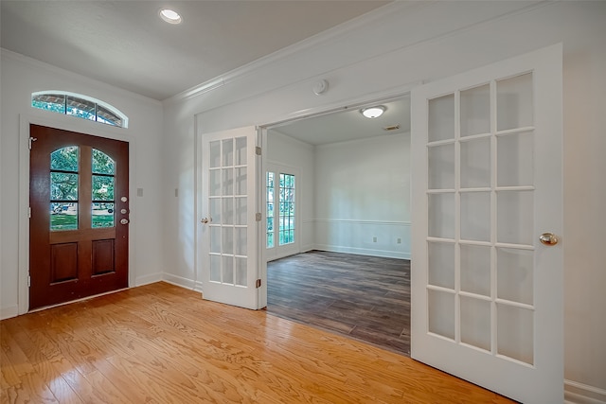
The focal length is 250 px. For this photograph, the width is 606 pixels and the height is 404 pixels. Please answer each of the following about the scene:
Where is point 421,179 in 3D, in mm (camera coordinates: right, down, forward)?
(851, -163, 1790)

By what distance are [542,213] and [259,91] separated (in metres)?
2.65

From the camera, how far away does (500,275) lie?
1.57 metres

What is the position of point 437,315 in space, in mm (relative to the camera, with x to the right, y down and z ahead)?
(966, 813, 1788)

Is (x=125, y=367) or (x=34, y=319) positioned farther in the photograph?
(x=34, y=319)

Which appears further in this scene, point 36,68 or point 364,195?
point 364,195

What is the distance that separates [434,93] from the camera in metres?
1.76

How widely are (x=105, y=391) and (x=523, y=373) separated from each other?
250cm

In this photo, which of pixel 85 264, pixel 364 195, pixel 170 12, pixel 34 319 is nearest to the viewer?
pixel 170 12

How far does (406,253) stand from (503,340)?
12.8 feet

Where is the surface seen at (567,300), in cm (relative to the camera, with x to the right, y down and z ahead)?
(157, 58, 148)

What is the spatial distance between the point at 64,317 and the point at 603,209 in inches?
175

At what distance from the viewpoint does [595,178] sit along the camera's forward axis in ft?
4.67

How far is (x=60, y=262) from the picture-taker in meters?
2.88

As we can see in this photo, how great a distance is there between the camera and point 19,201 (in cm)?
261

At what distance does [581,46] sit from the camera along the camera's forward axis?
1.45 m

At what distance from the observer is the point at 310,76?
2.45 meters

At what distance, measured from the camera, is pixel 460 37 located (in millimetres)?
1764

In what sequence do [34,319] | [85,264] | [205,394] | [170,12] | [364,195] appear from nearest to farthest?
[205,394], [170,12], [34,319], [85,264], [364,195]

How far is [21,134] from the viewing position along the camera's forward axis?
8.59 ft

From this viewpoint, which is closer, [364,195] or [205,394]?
[205,394]

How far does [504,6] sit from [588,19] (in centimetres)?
44

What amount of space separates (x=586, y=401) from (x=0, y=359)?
3.87 m
